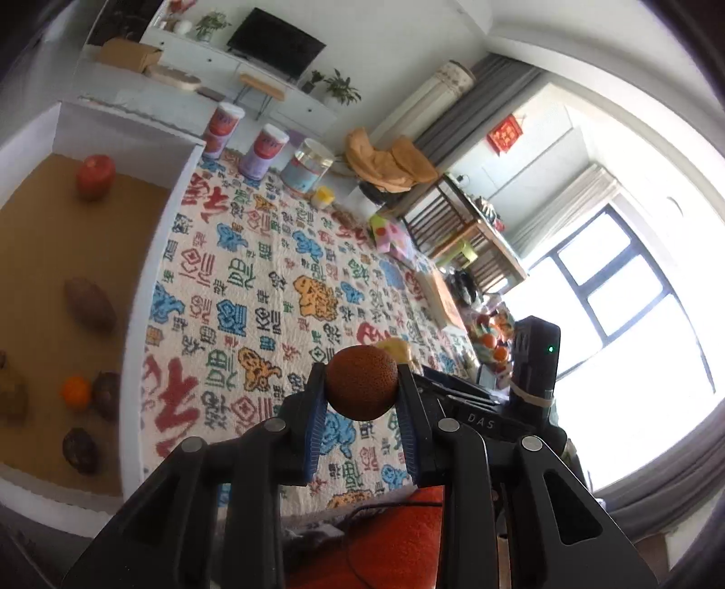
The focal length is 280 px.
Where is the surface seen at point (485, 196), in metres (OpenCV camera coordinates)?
(1.446, -1.179, 2.804)

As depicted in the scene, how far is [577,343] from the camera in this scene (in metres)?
2.595

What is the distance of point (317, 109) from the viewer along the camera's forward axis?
91.28 inches

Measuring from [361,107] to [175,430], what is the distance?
319.4 centimetres

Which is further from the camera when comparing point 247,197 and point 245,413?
point 247,197

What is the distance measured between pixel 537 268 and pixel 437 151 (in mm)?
2056

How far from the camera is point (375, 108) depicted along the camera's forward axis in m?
2.550

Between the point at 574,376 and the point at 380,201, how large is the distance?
3.356 m

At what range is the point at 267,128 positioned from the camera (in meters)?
0.487

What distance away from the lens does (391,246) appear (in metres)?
0.766

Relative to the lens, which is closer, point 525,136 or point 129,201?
point 129,201

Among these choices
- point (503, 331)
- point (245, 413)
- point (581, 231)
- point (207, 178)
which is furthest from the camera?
point (581, 231)

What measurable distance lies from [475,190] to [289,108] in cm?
213.2

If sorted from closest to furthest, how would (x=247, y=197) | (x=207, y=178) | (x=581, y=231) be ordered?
1. (x=207, y=178)
2. (x=247, y=197)
3. (x=581, y=231)

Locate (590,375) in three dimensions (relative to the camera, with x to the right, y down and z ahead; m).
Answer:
(2.756, 0.903, 2.380)

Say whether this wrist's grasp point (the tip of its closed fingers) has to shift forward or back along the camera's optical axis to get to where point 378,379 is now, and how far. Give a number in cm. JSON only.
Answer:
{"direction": "back", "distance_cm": 2.3}

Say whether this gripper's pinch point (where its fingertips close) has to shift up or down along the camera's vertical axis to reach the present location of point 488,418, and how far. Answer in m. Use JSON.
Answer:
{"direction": "down", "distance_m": 0.058}

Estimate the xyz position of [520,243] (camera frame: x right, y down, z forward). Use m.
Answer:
(2.100, -0.723, 3.138)

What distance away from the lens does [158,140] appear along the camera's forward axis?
0.290 metres

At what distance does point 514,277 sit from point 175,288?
3.547 m

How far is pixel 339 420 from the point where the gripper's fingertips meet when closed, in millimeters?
273

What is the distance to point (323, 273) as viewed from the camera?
54.2 centimetres

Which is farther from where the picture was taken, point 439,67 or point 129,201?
point 439,67

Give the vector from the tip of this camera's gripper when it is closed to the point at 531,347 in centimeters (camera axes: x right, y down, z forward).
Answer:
(14.3, 0.5, 6.7)

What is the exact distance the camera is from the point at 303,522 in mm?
251

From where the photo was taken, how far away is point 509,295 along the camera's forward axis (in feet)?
11.069

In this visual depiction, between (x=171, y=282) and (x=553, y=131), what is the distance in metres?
3.554
